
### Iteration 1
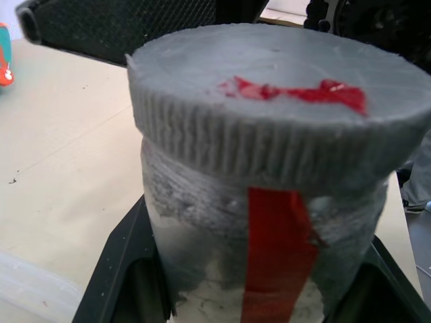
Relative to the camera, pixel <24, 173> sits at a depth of 26.5 cm.
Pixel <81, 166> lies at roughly 28.0 cm from the camera.
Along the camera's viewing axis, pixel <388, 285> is 5.9 cm out.

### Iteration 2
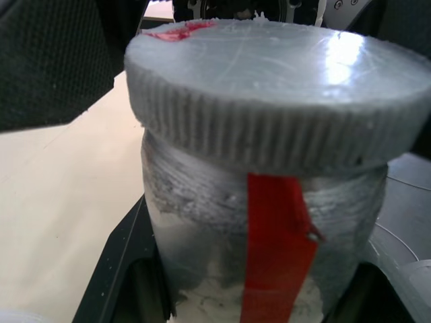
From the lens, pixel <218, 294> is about 5.8 cm away.
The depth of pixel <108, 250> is 6.0 cm.
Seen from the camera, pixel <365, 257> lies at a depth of 6.1 cm.

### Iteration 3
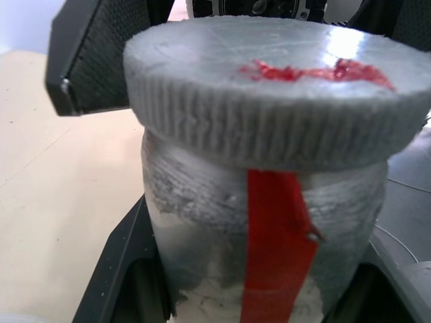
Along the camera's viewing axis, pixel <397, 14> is 7.3 cm out.
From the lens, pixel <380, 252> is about 6.1 cm away.
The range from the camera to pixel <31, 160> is 31.4 cm.
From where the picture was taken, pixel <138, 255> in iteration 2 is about 6.0 cm away.

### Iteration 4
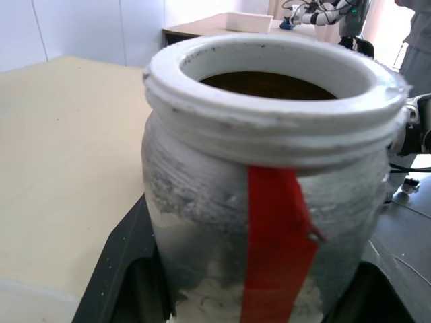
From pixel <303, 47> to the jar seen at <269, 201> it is 3.6 cm.
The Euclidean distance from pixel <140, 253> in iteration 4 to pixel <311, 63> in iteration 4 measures 5.8 cm.
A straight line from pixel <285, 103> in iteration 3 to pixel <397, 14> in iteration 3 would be 5.6 cm long.
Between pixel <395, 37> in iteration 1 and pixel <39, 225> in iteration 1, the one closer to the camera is pixel <395, 37> in iteration 1.
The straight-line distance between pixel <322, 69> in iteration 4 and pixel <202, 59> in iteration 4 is 2.8 cm.
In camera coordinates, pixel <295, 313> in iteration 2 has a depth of 6.0 cm.
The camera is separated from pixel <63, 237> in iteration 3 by 23.3 cm.
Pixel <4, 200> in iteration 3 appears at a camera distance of 26.4 cm.
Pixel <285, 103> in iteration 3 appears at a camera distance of 4.7 cm.
